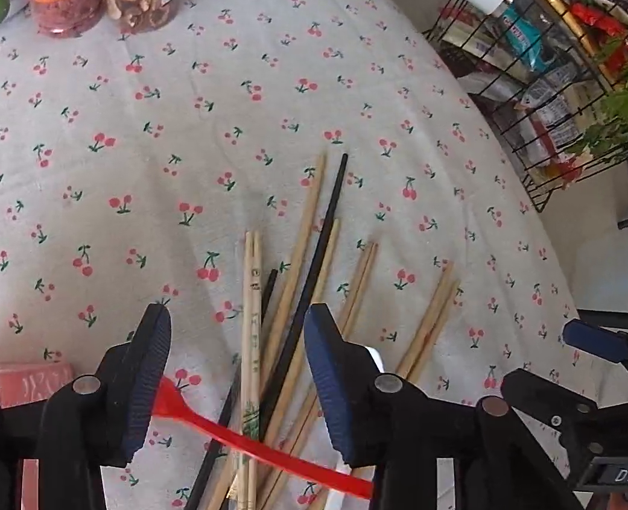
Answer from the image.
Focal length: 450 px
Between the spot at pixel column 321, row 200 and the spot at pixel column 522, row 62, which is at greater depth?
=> spot at pixel column 522, row 62
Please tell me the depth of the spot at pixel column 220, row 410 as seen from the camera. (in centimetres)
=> 19.5
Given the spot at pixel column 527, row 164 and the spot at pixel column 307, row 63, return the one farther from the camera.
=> spot at pixel column 527, row 164
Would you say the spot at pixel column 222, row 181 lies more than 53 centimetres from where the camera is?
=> no
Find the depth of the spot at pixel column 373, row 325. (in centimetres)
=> 23.5
